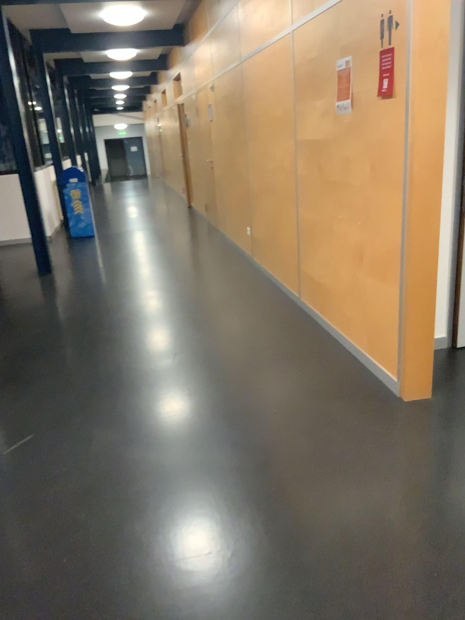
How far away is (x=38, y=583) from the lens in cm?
176

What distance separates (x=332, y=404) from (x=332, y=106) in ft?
5.72

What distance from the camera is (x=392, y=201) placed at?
8.32 feet

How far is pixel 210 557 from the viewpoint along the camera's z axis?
182 centimetres

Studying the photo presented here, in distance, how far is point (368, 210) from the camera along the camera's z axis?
2.82 m

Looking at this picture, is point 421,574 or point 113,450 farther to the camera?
point 113,450

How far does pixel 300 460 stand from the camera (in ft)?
7.58

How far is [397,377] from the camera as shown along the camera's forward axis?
278 cm

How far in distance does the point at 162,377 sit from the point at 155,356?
36 centimetres

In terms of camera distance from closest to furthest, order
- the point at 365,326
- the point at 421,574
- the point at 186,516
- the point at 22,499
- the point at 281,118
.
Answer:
1. the point at 421,574
2. the point at 186,516
3. the point at 22,499
4. the point at 365,326
5. the point at 281,118

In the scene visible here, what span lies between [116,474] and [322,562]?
39.1 inches

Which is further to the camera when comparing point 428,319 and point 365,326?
point 365,326

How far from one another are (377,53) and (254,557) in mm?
2278

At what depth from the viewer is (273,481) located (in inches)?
85.9

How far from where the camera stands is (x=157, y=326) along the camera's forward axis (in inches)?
162

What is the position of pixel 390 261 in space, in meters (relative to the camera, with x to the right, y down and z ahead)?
(0.81, -0.21, 2.64)

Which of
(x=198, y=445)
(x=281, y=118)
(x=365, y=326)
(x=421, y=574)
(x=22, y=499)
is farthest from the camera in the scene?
(x=281, y=118)

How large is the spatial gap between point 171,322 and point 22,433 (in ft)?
5.54

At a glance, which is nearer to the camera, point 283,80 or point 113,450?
point 113,450

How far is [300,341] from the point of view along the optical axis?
11.9ft

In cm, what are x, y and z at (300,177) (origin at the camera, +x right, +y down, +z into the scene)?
(50, -93, 380)

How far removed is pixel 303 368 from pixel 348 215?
3.18 ft

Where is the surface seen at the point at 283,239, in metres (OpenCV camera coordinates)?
(0.44, -0.54, 4.41)
